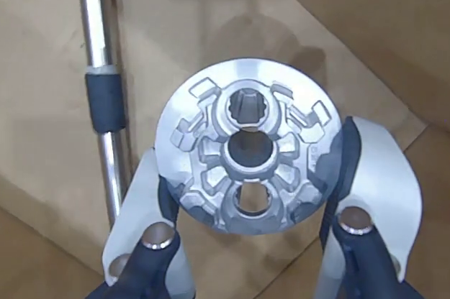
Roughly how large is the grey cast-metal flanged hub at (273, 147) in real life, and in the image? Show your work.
Actual size ≈ 5.7 cm
Edges: (155, 142), (339, 150)
Size in pixels = sqrt((339 - 155)^2 + (150 - 142)^2) = 184 px
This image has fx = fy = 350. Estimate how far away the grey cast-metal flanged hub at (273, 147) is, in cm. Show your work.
Distance from the camera = focal length * actual size / size in pixels = 350 * 5.7 / 184 = 10.8 cm
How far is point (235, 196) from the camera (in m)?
0.109
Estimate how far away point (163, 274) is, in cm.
8.2
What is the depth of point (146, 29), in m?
0.191
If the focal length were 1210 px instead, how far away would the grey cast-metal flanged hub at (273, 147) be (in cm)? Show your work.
Distance from the camera = focal length * actual size / size in pixels = 1210 * 5.7 / 184 = 37.5 cm
